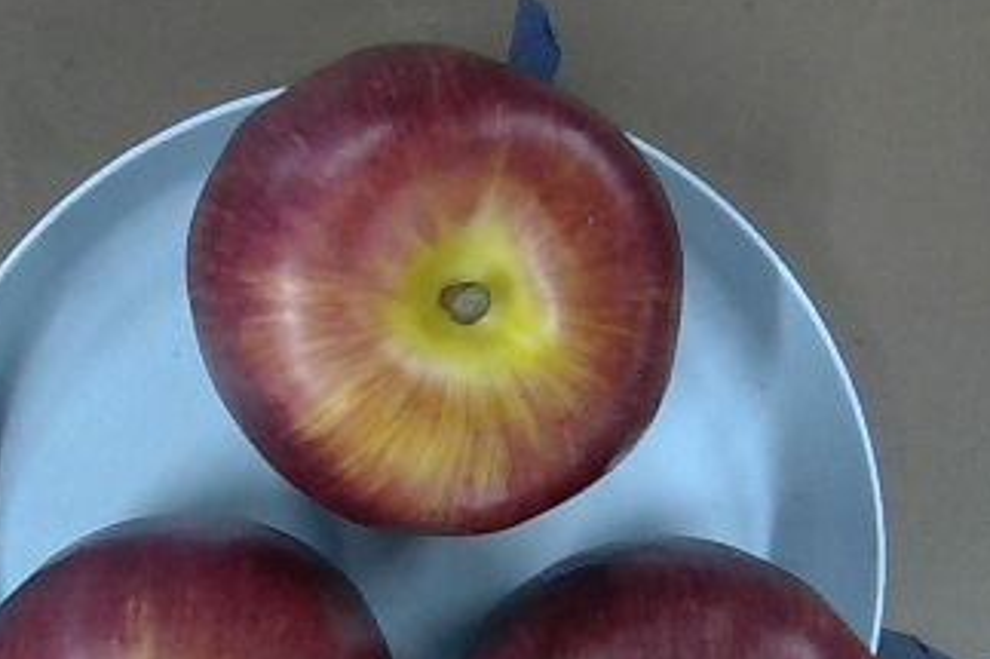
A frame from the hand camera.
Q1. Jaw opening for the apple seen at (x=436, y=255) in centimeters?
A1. 7.5 cm

